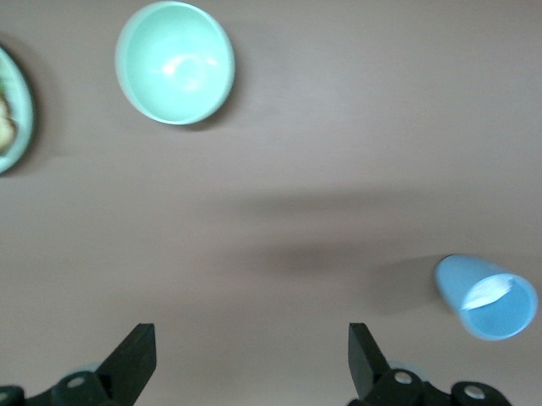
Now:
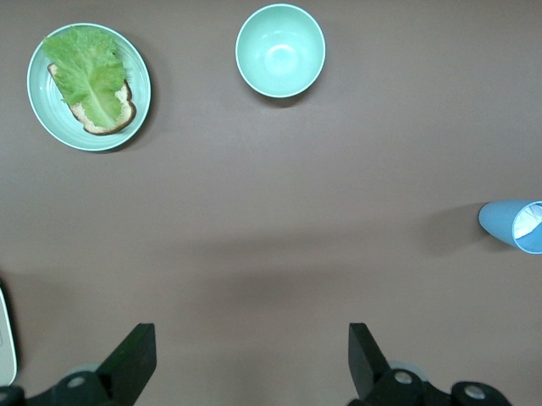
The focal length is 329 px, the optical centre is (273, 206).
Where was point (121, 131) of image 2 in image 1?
[3, 154]
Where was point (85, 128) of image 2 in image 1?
out of view
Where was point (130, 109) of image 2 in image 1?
[10, 128]
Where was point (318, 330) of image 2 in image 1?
[238, 389]
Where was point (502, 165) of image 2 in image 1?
[469, 211]
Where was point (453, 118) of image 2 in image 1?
[408, 151]
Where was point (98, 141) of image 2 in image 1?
out of view
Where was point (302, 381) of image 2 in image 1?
out of view
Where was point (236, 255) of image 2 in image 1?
[144, 300]
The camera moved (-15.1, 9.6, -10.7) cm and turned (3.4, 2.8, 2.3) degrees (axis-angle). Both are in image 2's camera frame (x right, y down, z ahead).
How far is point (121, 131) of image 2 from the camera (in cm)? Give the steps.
Match in image 1: (3, 154)
Lens distortion: small
Corrected for the turn = (3, 154) rotated by (-3.4, -2.8, -2.3) degrees = (-25, 184)
Parallax in x = -25 − 121 = -146 px
Pixels from centre = -25 − 273 = -298 px
Depth = (focal length × move right − pixels from centre × move ahead) ÷ parallax = (329 × (-15.1) − (-298) × (-10.7)) ÷ (-146) = (-4967.9 − 3188.6) ÷ (-146) = -8156.5 ÷ (-146) = 55.9 cm
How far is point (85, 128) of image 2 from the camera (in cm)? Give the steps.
Match in image 1: out of view, so can't triangulate
Depth ≈ 55.0 cm
